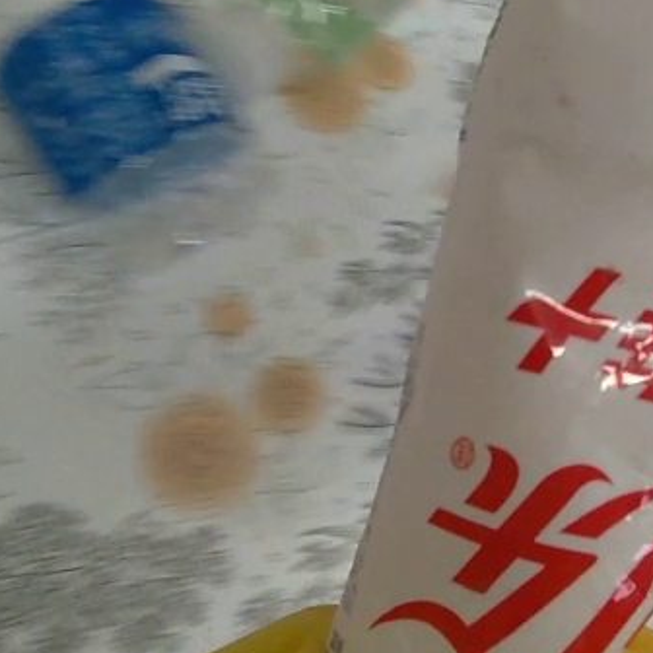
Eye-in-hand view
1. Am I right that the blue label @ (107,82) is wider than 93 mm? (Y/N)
N.
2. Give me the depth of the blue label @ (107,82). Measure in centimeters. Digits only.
22.1
